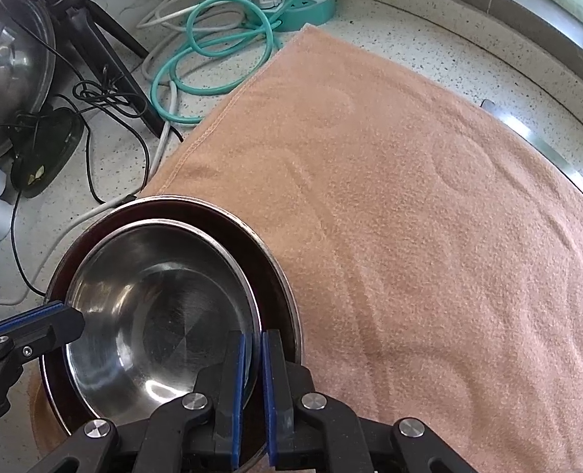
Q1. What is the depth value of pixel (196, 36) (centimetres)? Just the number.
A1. 33.2

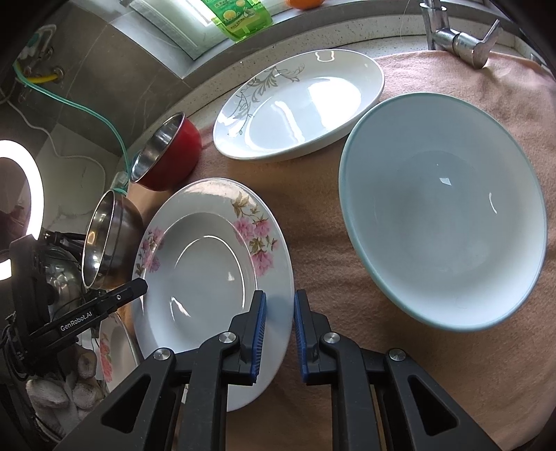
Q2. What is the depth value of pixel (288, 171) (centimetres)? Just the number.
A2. 17.0

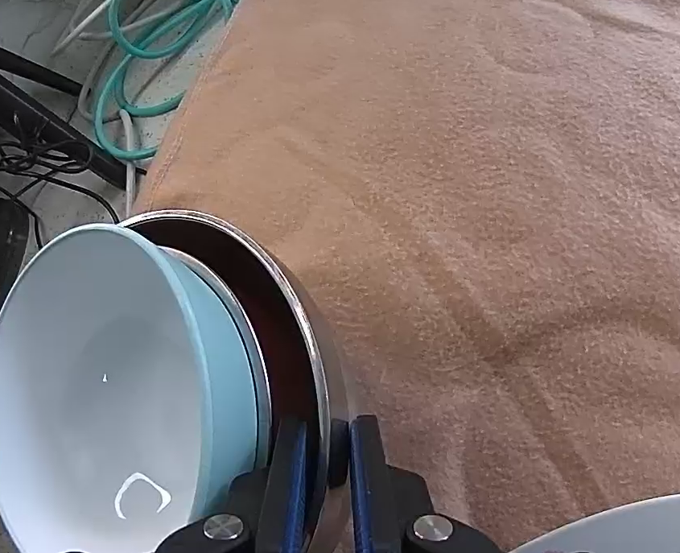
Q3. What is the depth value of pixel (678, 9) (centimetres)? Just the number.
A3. 17.5

